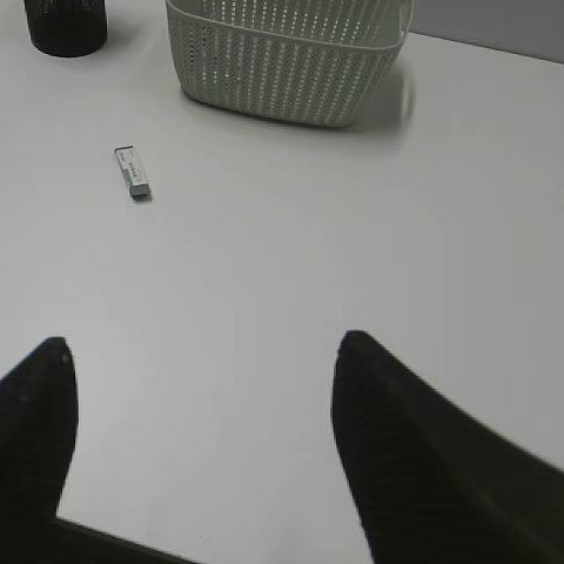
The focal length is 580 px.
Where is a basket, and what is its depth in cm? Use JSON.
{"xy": [302, 61], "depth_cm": 47.1}
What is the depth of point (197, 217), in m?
0.45
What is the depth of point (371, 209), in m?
0.47
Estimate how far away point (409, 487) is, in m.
0.08
